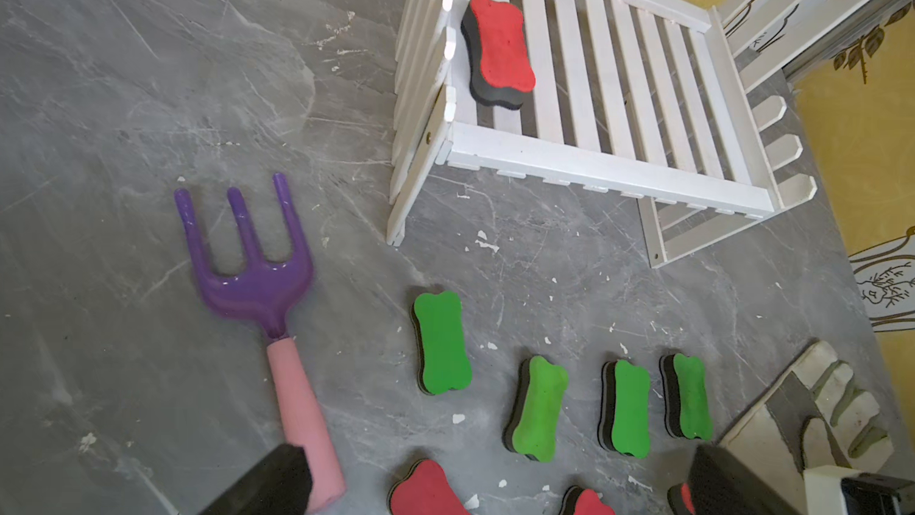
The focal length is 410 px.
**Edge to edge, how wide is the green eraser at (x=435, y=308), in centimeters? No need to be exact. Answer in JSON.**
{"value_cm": 3}

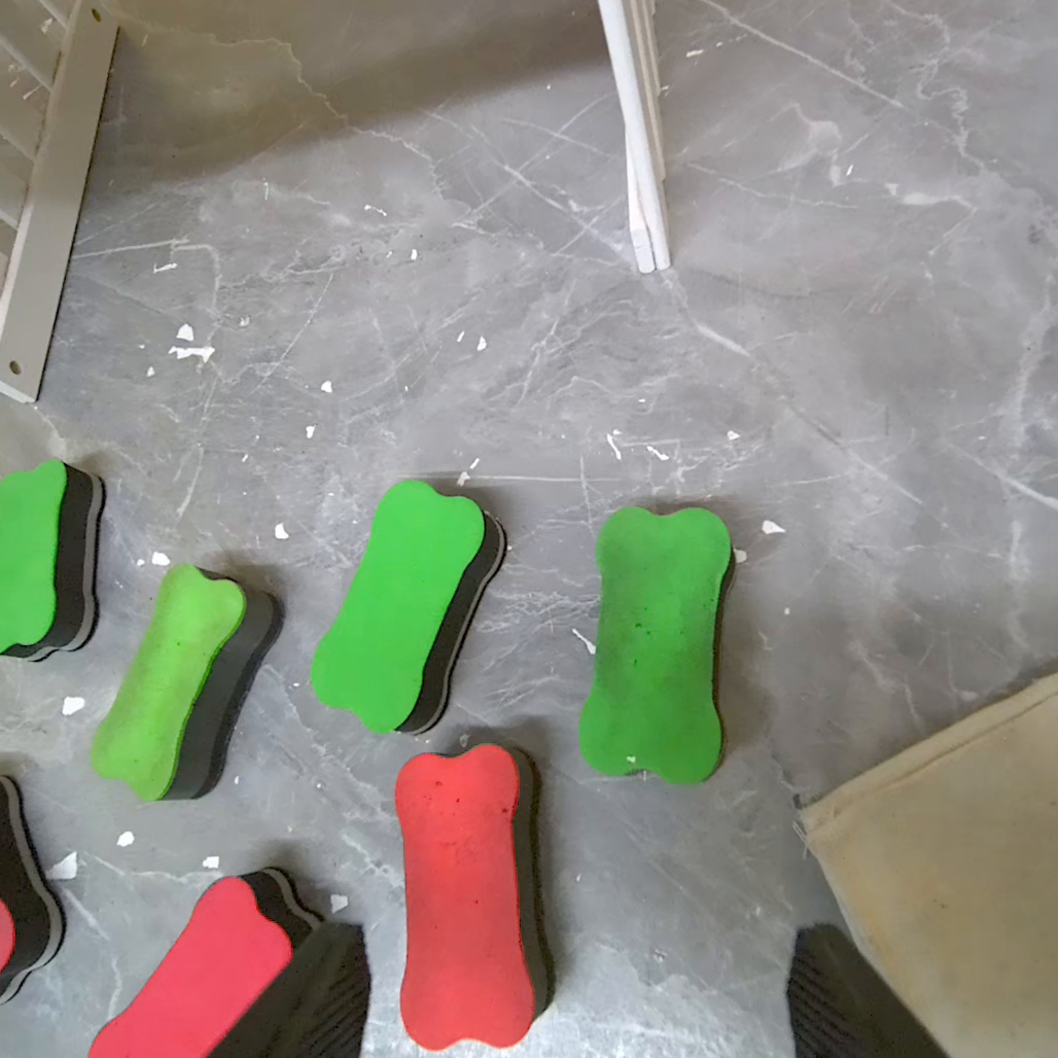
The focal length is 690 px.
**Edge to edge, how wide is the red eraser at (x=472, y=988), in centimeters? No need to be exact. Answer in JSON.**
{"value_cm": 4}

